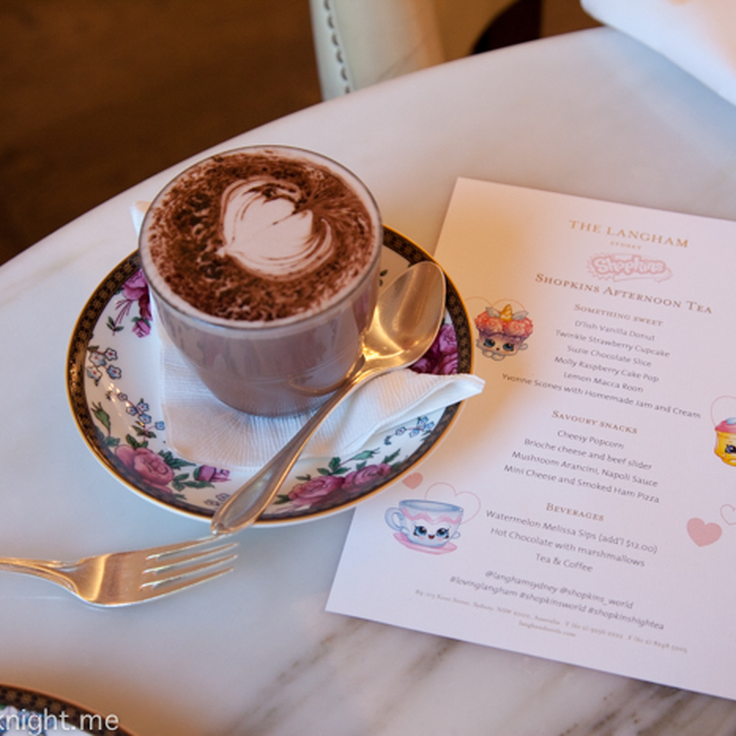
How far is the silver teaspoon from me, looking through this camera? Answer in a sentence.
In this image, the depth of the silver teaspoon is roughly 38.6 cm.
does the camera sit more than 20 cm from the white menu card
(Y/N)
Y.
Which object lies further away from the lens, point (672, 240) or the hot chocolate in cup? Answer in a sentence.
For point (672, 240) versus the hot chocolate in cup, the deeper object is point (672, 240).
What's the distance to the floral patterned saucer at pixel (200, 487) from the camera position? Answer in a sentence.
From the viewpoint of this photo, the floral patterned saucer at pixel (200, 487) is 35.9 cm away.
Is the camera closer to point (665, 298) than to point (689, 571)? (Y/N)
N.
